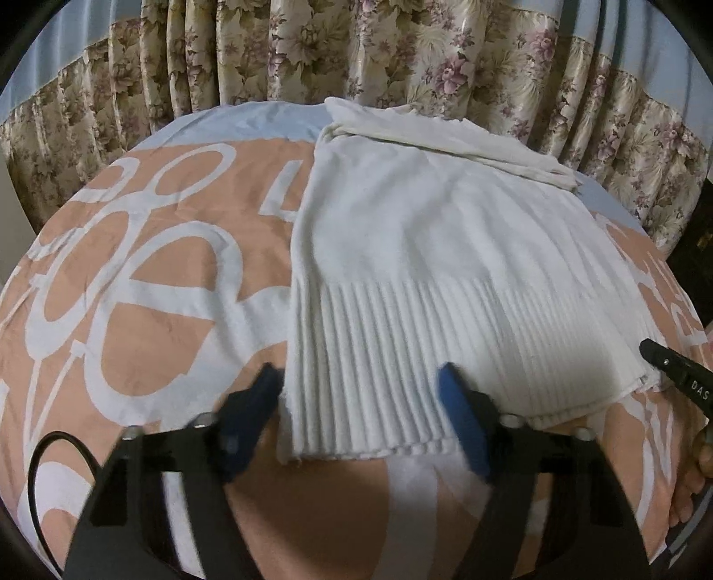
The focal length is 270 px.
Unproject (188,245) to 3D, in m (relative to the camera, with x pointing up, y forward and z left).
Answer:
(0.034, 0.166, 0.119)

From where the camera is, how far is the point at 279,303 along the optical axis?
0.470ft

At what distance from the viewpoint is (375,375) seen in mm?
120

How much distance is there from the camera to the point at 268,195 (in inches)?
8.35

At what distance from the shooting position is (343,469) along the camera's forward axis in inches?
3.66

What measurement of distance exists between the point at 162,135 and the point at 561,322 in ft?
1.906

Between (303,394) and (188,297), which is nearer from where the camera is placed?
(303,394)

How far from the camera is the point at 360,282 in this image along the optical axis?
15.2cm

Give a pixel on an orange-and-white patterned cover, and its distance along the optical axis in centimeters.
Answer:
(147, 286), 13.9 centimeters

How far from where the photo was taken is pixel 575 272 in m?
0.186

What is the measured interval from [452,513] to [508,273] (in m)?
0.151

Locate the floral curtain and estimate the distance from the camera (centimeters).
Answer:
(401, 58), 53.7 centimeters

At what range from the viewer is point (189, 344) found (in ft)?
0.392

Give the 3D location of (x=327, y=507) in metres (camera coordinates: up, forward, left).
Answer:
(-0.083, 0.082, 0.012)

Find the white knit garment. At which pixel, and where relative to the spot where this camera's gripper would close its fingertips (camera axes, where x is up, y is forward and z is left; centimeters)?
(428,250), offset (6.3, 4.6, -4.7)

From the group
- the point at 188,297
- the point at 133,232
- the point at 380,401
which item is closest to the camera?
the point at 380,401

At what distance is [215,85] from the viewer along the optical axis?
21.18 inches

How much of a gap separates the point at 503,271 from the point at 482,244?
29 mm

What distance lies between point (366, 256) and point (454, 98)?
62.6cm

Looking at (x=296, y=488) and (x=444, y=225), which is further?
(x=444, y=225)
